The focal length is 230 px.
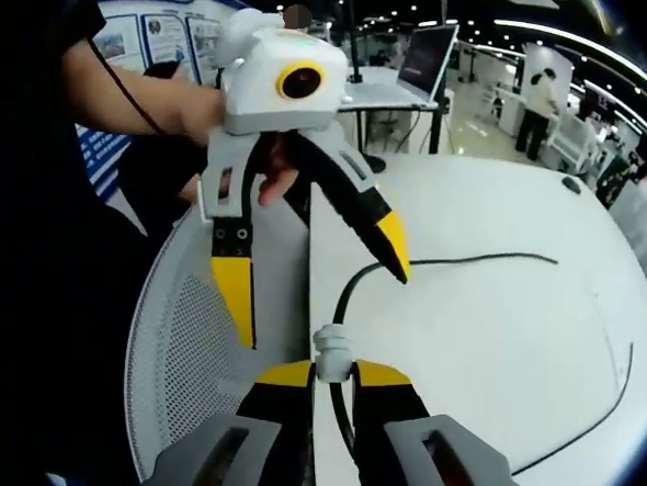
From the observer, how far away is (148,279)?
16.8 centimetres

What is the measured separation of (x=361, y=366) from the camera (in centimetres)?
9.6

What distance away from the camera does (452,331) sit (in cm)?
25.4

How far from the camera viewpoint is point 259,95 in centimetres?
10.5

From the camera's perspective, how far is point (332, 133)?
0.159 meters

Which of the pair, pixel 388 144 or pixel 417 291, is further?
pixel 388 144

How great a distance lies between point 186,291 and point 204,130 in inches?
5.86

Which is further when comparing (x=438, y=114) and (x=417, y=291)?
(x=438, y=114)

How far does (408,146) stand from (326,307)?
1963mm

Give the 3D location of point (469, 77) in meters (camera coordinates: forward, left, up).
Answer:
(3.320, -3.174, 3.656)

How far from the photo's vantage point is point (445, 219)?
392 millimetres

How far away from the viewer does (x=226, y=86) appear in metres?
0.105

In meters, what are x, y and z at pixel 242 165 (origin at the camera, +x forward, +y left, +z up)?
(0.127, 0.048, 0.046)

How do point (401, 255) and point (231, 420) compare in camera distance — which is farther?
point (401, 255)

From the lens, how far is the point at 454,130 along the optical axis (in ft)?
8.841

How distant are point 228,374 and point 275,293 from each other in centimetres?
12.9

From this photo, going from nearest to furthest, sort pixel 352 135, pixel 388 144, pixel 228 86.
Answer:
pixel 228 86 < pixel 352 135 < pixel 388 144

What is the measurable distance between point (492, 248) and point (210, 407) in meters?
0.468

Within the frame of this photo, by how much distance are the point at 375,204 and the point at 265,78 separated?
0.106 metres

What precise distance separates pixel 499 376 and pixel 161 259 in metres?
0.412

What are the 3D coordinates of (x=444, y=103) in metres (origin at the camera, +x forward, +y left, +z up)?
(0.551, -0.372, 0.434)

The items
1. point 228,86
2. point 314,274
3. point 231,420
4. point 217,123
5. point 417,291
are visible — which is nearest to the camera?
point 231,420

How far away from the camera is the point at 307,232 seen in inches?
16.13
